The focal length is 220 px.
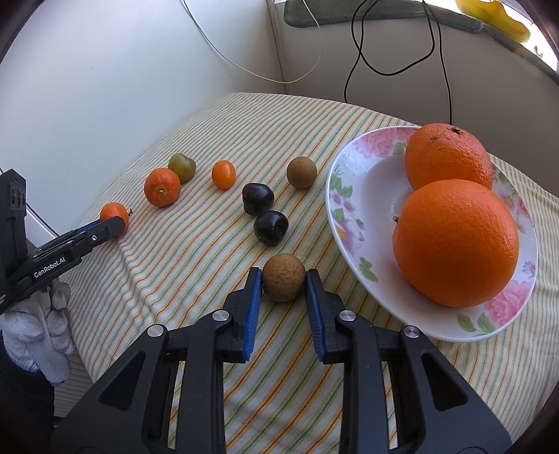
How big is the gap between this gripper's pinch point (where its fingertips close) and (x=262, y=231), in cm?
3.4

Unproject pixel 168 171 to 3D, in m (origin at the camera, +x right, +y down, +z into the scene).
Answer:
(-0.108, -0.047, 0.184)

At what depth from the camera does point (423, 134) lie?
0.371ft

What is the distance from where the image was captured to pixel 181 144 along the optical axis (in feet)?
0.90

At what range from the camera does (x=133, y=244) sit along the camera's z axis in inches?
6.78

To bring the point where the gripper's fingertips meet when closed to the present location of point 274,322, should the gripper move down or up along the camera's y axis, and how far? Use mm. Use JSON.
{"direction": "down", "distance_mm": 23}

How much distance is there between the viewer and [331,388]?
8.4cm

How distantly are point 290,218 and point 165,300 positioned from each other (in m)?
0.11

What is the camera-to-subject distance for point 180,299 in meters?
0.13

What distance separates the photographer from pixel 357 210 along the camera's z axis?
12.8cm

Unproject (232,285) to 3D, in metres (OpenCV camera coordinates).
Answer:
(-0.031, 0.042, 0.132)

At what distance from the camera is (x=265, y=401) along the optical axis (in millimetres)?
85

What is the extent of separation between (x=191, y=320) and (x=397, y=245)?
0.13 meters

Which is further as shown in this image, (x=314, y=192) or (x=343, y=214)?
(x=314, y=192)

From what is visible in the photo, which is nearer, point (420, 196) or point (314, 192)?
point (420, 196)

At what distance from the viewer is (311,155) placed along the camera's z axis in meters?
0.20

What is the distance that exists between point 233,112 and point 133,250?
248 mm

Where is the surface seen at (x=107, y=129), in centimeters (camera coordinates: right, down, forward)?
(-26.4, -13.8, 22.5)

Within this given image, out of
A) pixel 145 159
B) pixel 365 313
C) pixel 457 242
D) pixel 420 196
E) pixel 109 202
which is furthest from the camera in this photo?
pixel 145 159

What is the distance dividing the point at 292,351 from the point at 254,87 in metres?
0.50

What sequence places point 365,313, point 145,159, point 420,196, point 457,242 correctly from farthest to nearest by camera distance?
point 145,159, point 365,313, point 420,196, point 457,242

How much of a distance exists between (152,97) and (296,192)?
0.30 m

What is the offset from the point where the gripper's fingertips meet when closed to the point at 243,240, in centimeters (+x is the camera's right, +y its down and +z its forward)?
(-2.8, -2.2, 2.5)

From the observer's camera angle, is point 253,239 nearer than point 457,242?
No

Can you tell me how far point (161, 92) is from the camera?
0.27 m

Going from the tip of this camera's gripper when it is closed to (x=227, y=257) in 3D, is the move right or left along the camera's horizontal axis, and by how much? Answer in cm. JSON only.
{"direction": "left", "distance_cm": 3.9}

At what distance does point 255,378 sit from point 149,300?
0.10 meters
